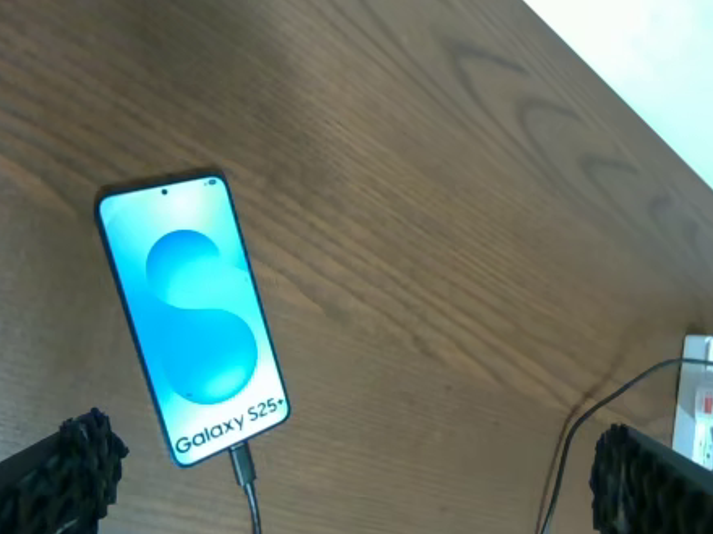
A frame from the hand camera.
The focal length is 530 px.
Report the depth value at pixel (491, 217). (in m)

0.458 m

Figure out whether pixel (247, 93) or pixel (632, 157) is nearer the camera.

Pixel (247, 93)

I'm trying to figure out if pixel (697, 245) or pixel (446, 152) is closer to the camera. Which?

Pixel (446, 152)

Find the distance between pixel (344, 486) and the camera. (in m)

0.358 m

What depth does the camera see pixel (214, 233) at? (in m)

0.309 m

